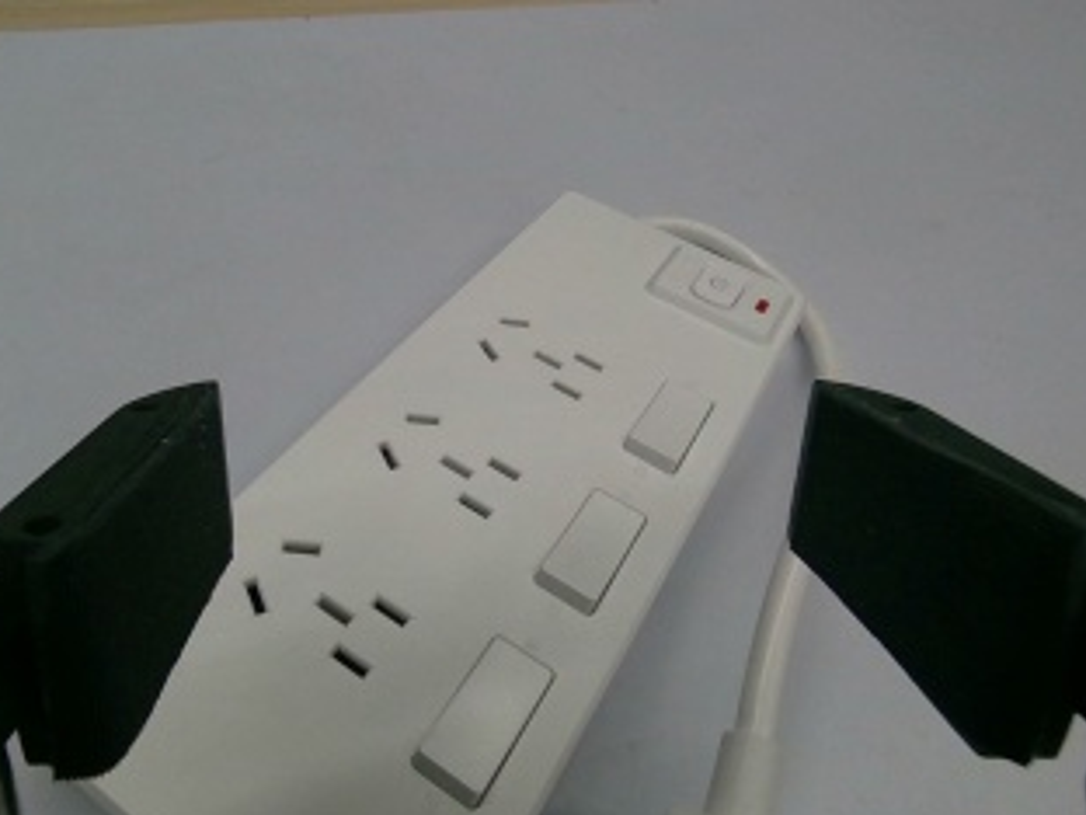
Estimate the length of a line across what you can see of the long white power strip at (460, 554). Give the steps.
Physical size ~ 8.5 cm
Edges: (281, 460), (629, 643)
Size in the image = sqrt((629 - 281)**2 + (643 - 460)**2) = 393 px
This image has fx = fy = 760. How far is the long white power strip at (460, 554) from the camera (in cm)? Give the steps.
Distance = focal length * physical size / size in the image = 760 * 8.5 / 393 = 16.4 cm
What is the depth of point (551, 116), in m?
0.329
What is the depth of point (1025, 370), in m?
0.254
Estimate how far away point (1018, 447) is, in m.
0.231
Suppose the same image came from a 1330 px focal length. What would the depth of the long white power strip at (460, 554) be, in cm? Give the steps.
Distance = focal length * physical size / size in the image = 1330 * 8.5 / 393 = 28.8 cm
